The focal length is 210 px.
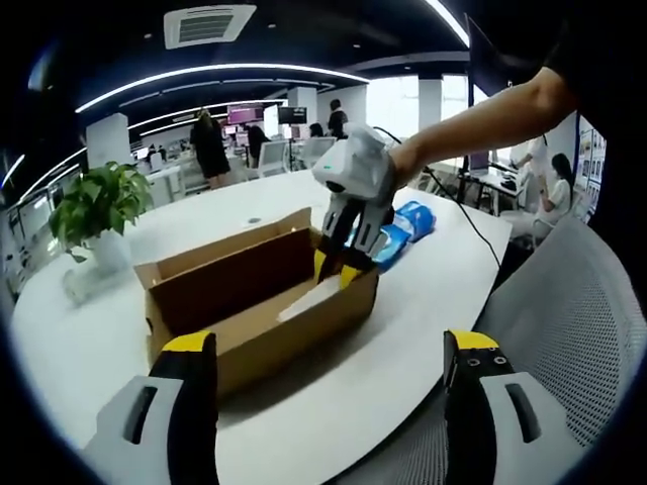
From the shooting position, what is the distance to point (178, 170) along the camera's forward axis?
92.61 inches

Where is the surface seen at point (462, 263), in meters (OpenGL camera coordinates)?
(0.287, -0.049, -0.403)

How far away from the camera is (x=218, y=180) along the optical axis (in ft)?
8.405

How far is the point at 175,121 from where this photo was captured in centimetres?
437.9

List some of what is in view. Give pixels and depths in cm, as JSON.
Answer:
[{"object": "white worktop", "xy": [426, 303], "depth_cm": 31.3}]

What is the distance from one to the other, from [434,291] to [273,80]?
649.6 cm

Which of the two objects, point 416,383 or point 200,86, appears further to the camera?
point 200,86

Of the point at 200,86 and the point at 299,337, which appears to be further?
the point at 200,86

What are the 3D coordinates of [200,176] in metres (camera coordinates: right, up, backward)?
(-1.865, 0.921, -2.543)

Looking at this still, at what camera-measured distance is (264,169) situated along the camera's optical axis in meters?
2.553

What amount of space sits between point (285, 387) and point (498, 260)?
518 millimetres

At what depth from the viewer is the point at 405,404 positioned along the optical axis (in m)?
0.175

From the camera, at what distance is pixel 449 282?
0.354 m

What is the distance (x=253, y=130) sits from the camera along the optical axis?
252.5 cm

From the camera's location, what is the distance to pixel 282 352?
203mm

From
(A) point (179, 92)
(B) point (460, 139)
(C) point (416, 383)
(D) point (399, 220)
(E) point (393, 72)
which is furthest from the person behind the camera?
(E) point (393, 72)

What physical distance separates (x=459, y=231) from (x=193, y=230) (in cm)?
79.7

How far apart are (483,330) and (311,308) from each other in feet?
0.878
